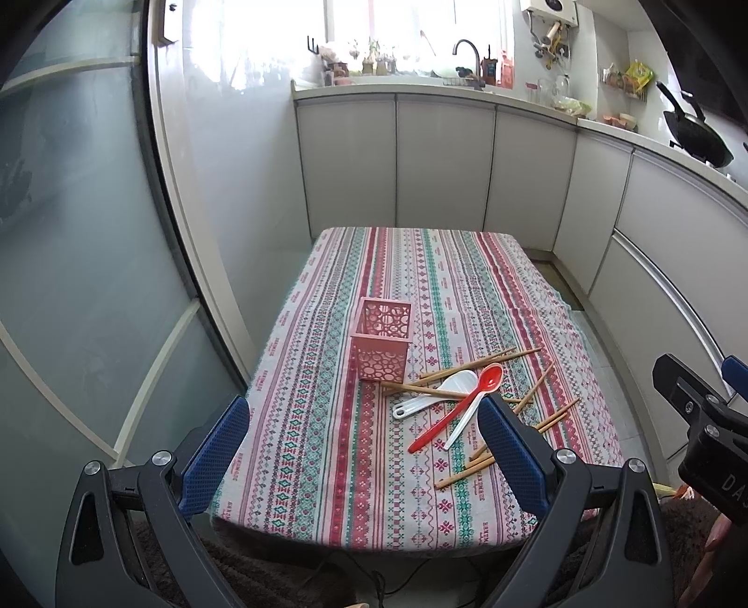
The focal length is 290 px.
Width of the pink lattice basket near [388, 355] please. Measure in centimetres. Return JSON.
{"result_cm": 7}
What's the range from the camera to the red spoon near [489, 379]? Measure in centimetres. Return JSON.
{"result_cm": 40}
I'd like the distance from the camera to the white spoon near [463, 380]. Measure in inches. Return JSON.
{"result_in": 16}
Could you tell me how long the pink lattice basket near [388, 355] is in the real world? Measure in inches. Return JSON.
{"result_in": 5}
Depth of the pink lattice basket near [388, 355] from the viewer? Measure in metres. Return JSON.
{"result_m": 0.38}
